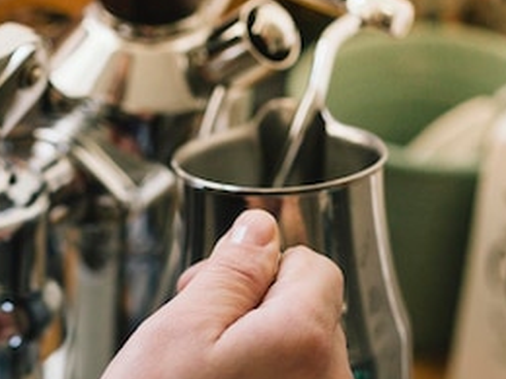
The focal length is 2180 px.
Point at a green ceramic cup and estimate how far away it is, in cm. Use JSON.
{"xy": [423, 187], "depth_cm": 93.4}
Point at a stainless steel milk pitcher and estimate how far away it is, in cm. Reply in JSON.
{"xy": [318, 224], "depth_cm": 67.6}
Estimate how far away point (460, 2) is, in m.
1.06
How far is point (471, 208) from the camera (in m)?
0.94
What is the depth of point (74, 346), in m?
0.81
